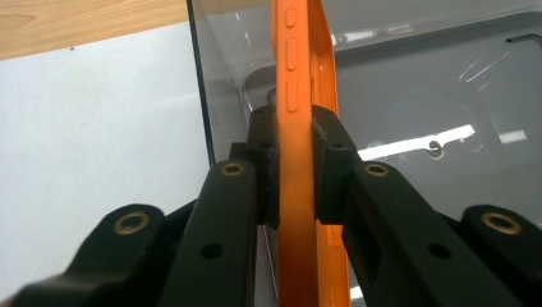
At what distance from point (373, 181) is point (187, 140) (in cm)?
14.1

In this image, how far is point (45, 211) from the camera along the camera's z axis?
18.0cm

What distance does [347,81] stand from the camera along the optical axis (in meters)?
0.186

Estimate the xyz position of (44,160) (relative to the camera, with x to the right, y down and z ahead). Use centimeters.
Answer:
(-15.7, 0.5, 19.0)

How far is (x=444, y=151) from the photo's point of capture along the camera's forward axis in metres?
0.170

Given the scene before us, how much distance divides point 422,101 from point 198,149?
5.88 inches

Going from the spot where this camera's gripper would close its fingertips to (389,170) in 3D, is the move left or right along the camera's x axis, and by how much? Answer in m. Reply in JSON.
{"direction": "right", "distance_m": 0.029}

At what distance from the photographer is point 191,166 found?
0.181m

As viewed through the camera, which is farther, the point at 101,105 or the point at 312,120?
the point at 101,105

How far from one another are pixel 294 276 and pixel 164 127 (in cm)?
14.4

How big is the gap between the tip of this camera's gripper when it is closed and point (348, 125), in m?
0.085

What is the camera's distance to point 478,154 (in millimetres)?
168

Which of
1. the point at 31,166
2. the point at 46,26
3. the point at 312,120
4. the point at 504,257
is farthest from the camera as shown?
the point at 46,26

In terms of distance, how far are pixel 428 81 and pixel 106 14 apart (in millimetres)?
269

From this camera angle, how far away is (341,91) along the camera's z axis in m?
0.185

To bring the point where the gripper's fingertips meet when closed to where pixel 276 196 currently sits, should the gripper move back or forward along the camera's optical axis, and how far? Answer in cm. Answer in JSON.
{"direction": "back", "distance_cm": 2.0}

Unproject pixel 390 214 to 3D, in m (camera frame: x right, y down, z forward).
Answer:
(0.027, 0.014, 0.062)

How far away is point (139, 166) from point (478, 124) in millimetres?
219

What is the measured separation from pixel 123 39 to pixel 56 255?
15.8 centimetres

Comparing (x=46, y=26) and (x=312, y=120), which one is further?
(x=46, y=26)

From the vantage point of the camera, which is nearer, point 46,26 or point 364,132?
point 364,132

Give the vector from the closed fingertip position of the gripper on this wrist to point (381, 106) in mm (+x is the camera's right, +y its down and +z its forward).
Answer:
(67, -26, 72)

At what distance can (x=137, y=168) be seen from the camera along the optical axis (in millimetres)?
183

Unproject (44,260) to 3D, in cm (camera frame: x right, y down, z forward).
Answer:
(-14.1, 6.6, 17.1)

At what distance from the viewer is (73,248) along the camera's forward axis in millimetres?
172

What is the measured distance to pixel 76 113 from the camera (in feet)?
0.649

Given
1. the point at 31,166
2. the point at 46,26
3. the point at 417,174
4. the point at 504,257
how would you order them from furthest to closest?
the point at 46,26 → the point at 31,166 → the point at 417,174 → the point at 504,257
